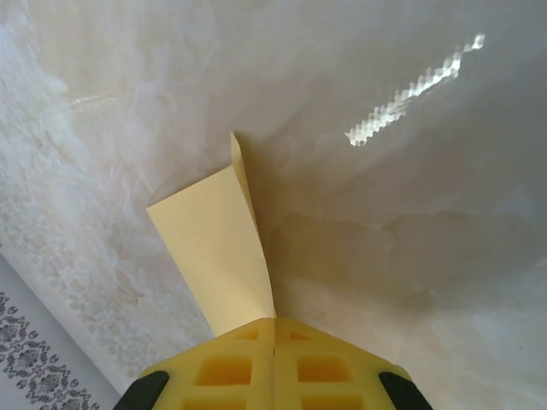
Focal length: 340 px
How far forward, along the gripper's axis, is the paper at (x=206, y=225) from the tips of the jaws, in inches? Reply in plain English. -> The fingertips would draw level with the paper at (x=206, y=225) after a forward move of 1.4 inches.
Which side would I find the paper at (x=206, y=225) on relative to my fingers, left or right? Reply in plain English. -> To reach the paper at (x=206, y=225), the hand has to go left.
